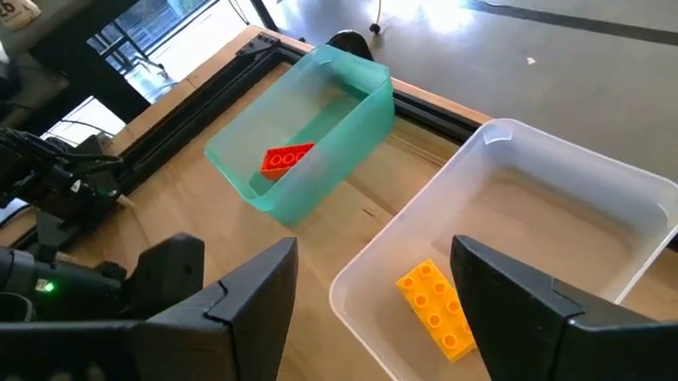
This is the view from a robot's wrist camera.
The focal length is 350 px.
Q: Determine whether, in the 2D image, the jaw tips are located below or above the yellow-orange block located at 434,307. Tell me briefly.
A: In the 2D image, the jaw tips are above the yellow-orange block located at 434,307.
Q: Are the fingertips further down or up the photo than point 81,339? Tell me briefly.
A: The fingertips are further up in the photo.
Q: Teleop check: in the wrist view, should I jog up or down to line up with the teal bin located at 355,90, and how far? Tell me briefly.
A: You need 0.9 inches up.
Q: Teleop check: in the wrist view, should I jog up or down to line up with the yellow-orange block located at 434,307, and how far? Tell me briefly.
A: You need 4.1 inches down.
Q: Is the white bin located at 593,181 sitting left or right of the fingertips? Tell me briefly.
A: Right.
